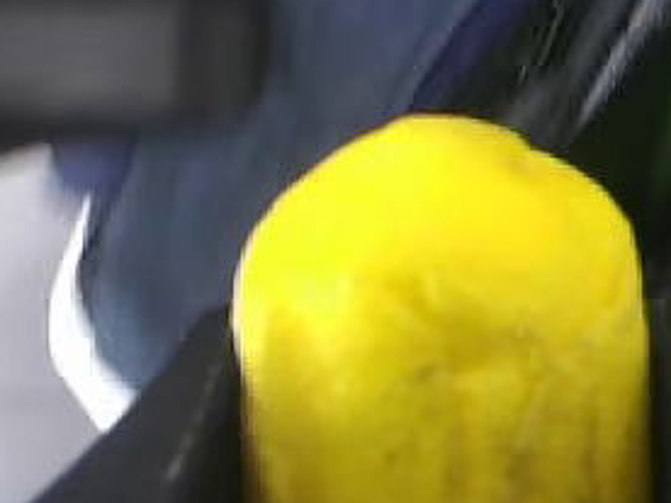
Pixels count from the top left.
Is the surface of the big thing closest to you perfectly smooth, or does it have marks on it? It has some marks and creases on it.
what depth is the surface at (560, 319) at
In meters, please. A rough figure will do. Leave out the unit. 0.10
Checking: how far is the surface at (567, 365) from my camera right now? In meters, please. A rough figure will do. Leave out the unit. 0.10
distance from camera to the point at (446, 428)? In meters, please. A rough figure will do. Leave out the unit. 0.10
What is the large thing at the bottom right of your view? A yellow object with a rounded top
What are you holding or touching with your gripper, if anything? I can't tell for sure, though a yellow, round-ended thing is right up close in front of me.
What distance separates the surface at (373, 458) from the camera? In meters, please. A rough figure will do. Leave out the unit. 0.10
